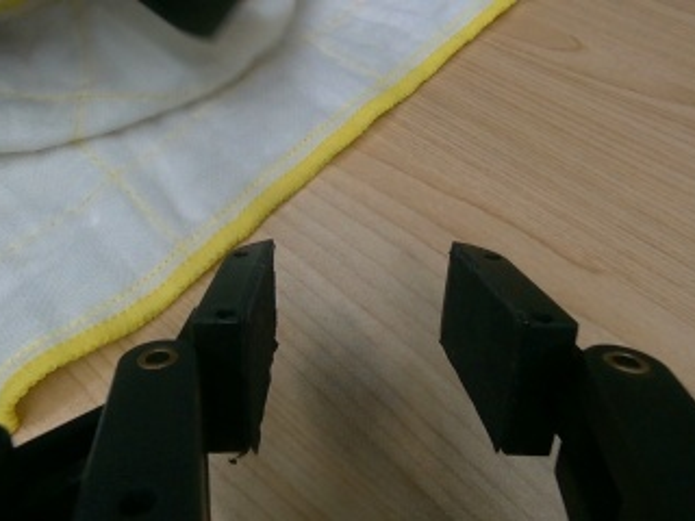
### What is the true 3D distance from the surface at (x=411, y=40) to the yellow hem near (x=289, y=179) in cm?
about 8.5 centimeters

### Can you see whether the yellow hem near (x=289, y=179) or the surface at (x=533, y=83) is farther from the camera?
the surface at (x=533, y=83)

### Need depth of the surface at (x=411, y=40) from the camera. I need it in cm.
about 19.0 centimeters

### Along the viewing direction, how far away is the surface at (x=279, y=389) in cm?
about 12.0 centimeters

